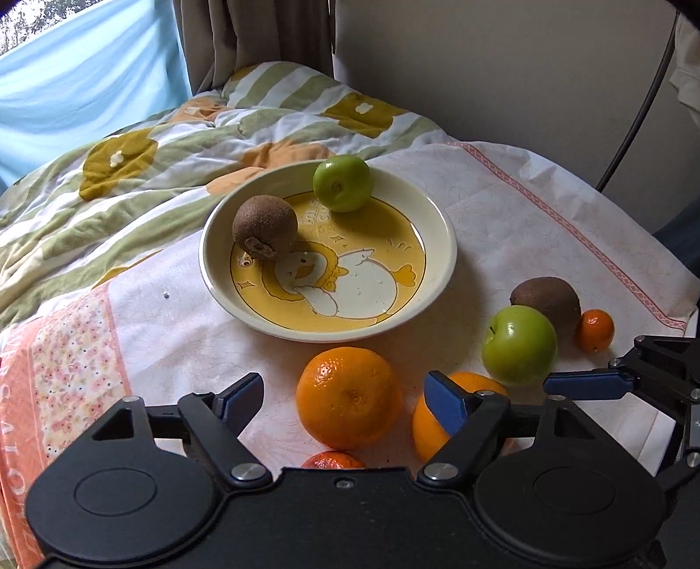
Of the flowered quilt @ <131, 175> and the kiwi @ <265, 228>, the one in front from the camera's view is the kiwi.
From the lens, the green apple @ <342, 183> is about 27 centimeters away.
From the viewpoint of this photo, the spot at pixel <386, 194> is 30 centimeters away.
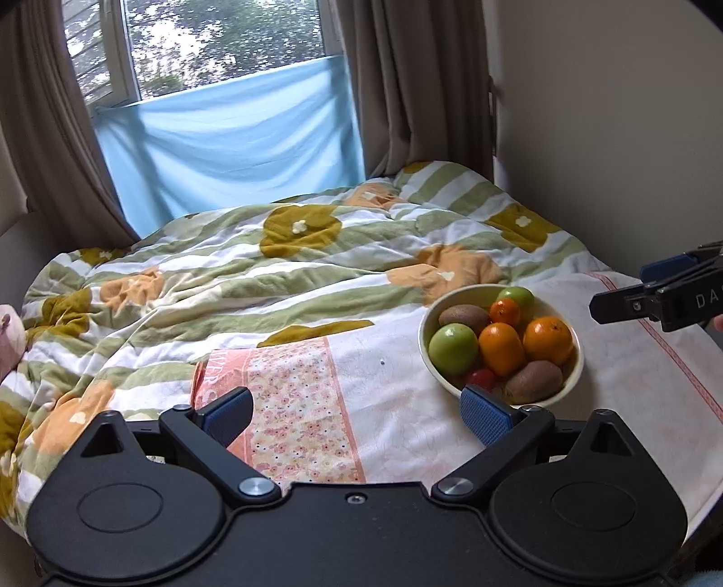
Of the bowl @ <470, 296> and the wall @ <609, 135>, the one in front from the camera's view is the bowl.
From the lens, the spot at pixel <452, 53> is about 106 centimeters away.
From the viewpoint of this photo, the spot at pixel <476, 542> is 5 centimeters away.
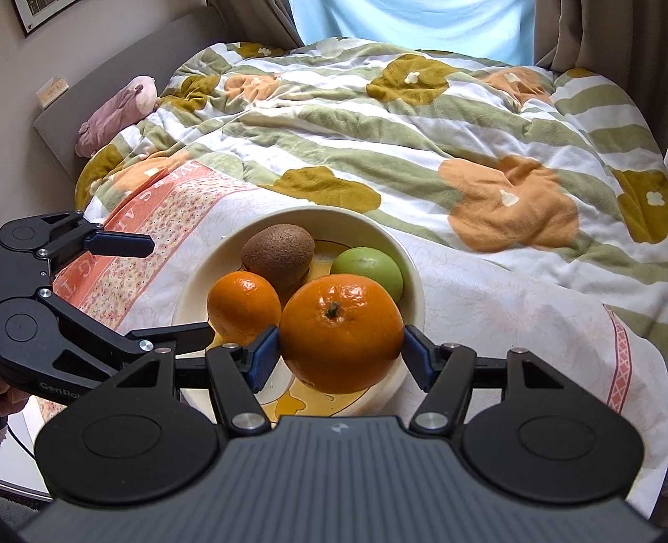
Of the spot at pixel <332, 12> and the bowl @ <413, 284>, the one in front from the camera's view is the bowl @ <413, 284>.
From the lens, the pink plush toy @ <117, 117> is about 88 centimeters away.
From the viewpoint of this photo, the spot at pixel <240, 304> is 20 centimeters away.
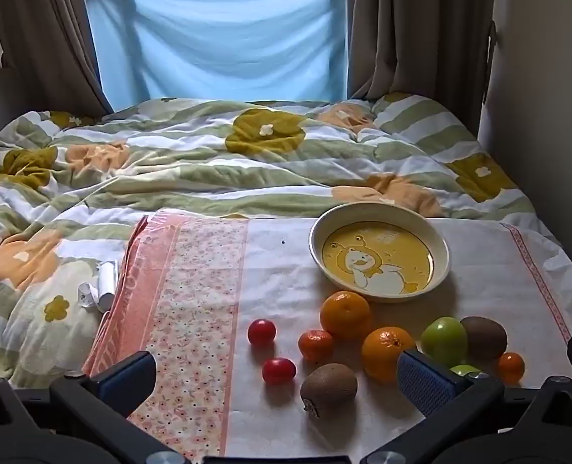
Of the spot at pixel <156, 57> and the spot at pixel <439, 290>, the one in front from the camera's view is the spot at pixel <439, 290>.
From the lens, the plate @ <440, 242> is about 52 centimeters away.
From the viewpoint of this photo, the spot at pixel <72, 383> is 8 centimeters away.
